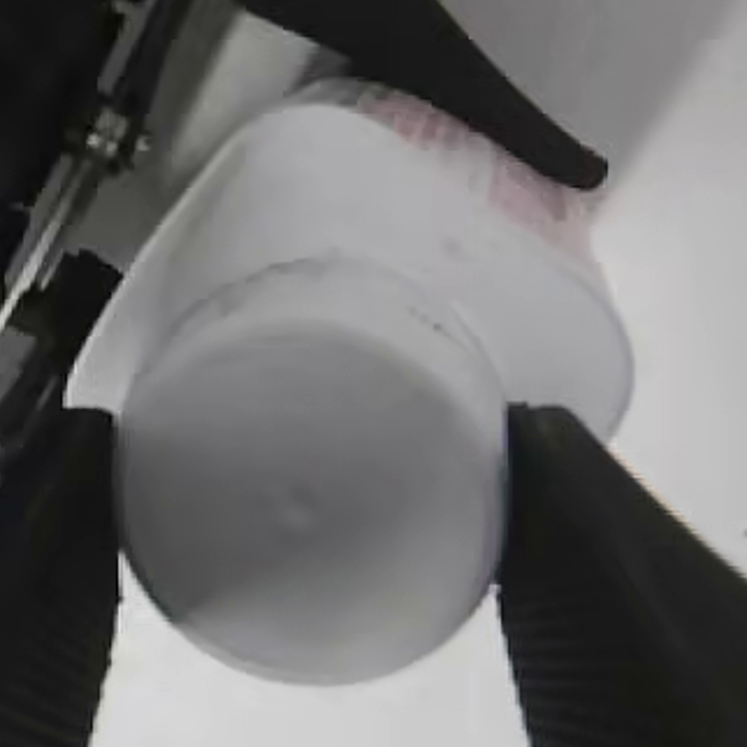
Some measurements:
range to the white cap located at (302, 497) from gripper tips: 16 mm
